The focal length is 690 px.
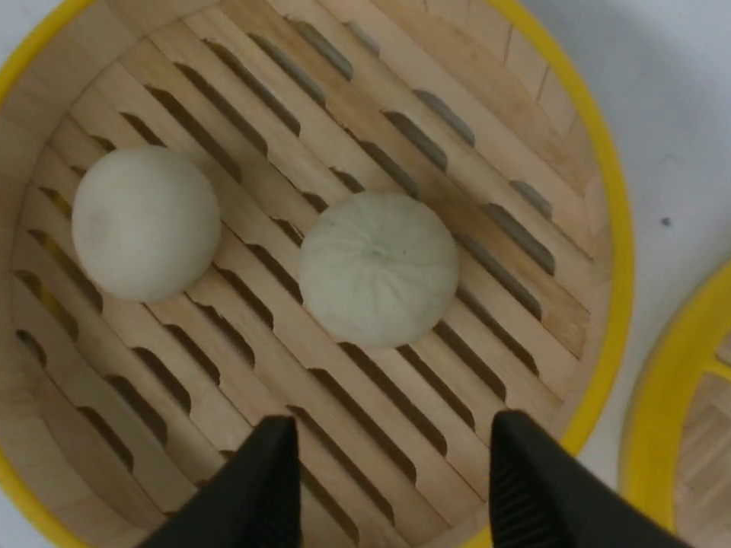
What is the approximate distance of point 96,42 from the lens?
0.245m

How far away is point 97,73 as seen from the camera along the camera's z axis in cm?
25.4

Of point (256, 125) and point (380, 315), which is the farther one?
point (256, 125)

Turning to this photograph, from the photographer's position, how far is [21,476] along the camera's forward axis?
216 mm

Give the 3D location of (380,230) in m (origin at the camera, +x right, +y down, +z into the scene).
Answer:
(0.005, -0.014, 0.215)

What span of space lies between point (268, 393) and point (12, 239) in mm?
109

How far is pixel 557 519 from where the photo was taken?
82 millimetres

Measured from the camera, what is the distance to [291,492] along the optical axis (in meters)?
0.110

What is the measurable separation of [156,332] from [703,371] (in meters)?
0.189

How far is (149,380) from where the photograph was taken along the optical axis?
241 mm

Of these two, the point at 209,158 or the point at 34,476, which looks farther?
the point at 209,158

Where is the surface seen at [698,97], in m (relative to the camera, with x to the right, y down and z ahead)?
(0.131, -0.069, 0.274)

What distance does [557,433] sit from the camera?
0.672 ft

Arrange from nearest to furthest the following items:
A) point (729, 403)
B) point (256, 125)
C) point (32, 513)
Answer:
point (32, 513)
point (729, 403)
point (256, 125)

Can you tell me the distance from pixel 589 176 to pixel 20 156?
195 millimetres

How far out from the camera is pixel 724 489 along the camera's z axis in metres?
0.227

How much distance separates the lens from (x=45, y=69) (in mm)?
239

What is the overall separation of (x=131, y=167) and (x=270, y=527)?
6.31 inches

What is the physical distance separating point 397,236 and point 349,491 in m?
0.085

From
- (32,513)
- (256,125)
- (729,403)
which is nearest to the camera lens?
(32,513)

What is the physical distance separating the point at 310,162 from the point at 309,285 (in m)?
0.055

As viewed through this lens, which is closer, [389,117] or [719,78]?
[389,117]

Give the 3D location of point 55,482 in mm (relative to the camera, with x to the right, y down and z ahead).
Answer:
(-101, 68, 224)
